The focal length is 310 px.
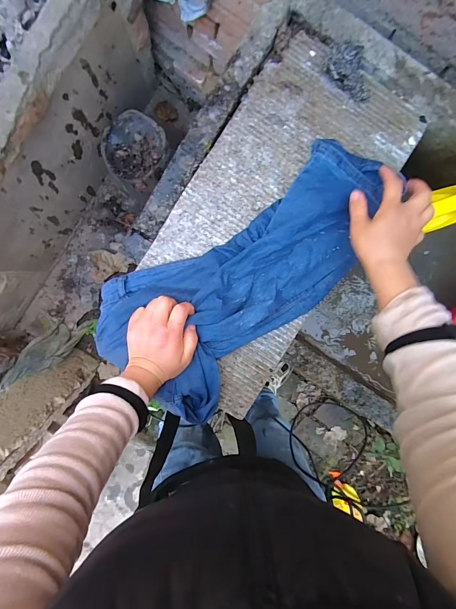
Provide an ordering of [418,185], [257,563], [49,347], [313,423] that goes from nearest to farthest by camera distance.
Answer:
[257,563]
[418,185]
[49,347]
[313,423]

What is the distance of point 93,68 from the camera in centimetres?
78.0

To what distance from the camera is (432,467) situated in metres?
0.25

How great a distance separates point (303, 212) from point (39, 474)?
1.465ft

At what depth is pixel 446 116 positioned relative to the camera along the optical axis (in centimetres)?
49.5

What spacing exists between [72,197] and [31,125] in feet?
1.29

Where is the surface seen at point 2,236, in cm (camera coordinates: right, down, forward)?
(-61.8, -18.5, 83.9)

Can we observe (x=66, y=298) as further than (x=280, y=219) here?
Yes

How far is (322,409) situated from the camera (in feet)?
4.08

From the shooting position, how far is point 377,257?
0.40 m

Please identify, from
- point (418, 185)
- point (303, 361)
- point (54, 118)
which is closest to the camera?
point (418, 185)

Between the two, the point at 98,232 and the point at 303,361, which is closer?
the point at 303,361

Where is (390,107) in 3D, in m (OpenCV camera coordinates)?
(0.271, -0.329, 0.511)

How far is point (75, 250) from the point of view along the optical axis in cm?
123.6

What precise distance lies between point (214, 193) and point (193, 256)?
0.356 ft

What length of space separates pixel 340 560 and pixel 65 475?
0.24m

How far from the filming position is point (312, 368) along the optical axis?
53.5 centimetres

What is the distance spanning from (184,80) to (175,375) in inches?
40.67

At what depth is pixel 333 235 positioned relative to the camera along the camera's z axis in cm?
48.8

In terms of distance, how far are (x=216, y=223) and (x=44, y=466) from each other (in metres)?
0.39

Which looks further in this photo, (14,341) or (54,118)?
(14,341)

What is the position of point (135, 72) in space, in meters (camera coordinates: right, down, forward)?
(-0.288, -0.721, 0.953)

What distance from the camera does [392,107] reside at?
511mm
